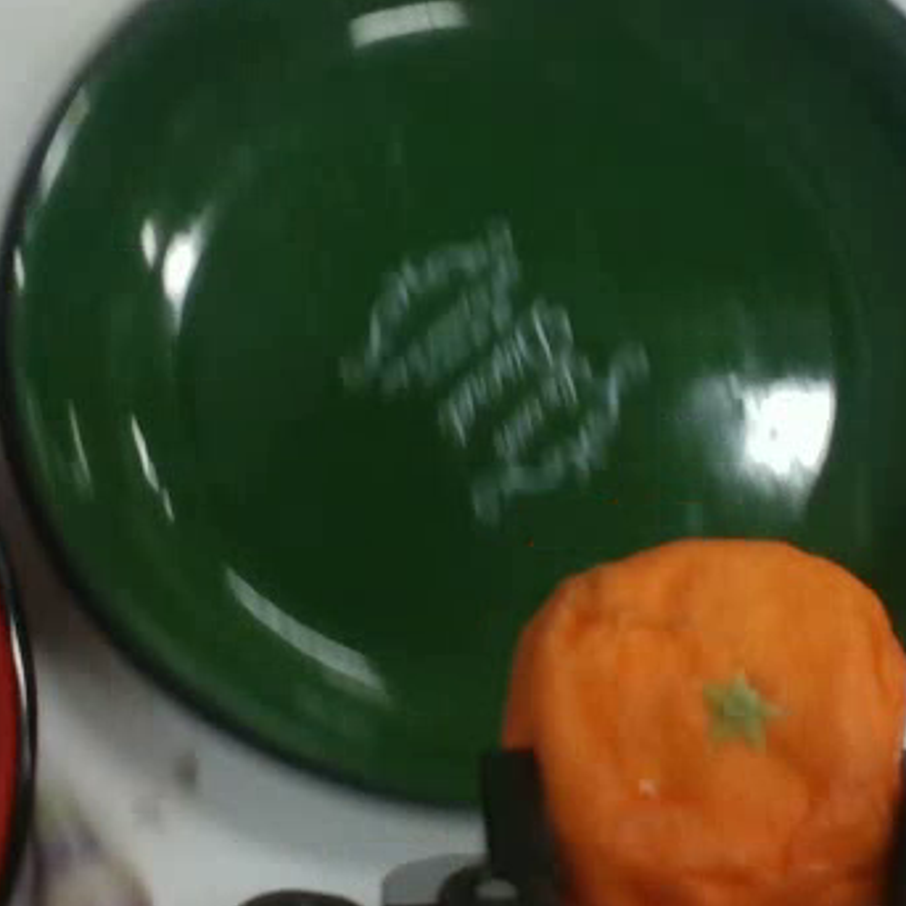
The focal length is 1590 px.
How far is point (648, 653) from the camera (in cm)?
17.5
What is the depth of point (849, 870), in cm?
16.6
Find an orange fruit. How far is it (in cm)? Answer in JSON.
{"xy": [709, 690], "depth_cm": 17.2}
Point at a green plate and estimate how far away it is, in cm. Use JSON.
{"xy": [463, 257], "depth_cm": 37.5}
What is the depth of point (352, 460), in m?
0.361
